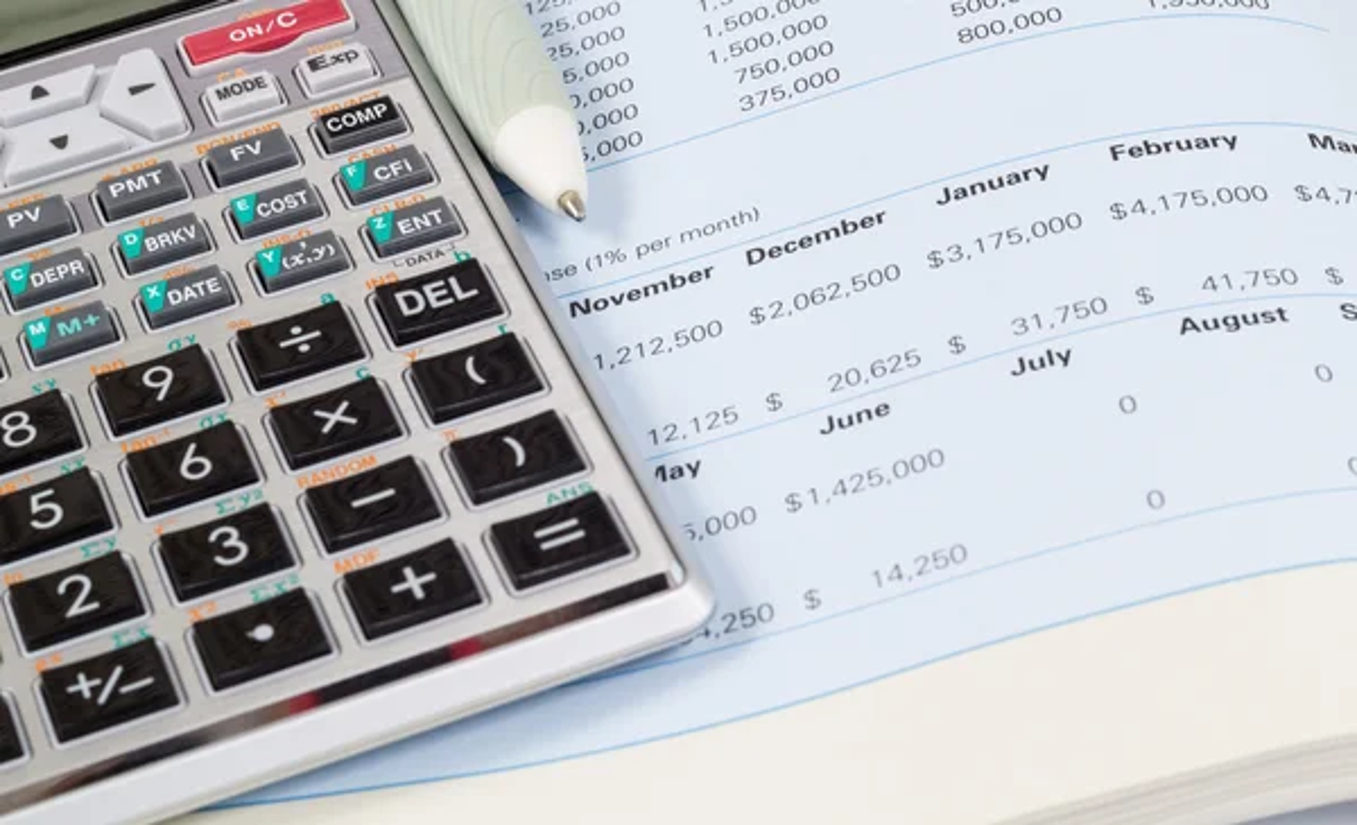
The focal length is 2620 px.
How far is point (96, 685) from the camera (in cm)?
23.3
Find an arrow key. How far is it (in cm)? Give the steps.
Position in the image: (143, 98)
Edges: (118, 59), (170, 136)
Size in pixels = √((170 - 118)² + (136 - 59)²) = 93 px
Actual size ≈ 1.0 cm
Distance from the camera = focal length · actual size / size in pixels = 2620 · 1.0 / 93 = 28.2 cm
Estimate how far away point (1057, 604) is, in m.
0.24
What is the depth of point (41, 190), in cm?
27.5
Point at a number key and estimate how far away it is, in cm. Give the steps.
Position in the image: (225, 552)
Edges: (166, 570), (283, 534)
Size in pixels = √((283 - 166)² + (570 - 534)²) = 122 px
Actual size ≈ 1.1 cm
Distance from the camera = focal length · actual size / size in pixels = 2620 · 1.1 / 122 = 23.6 cm
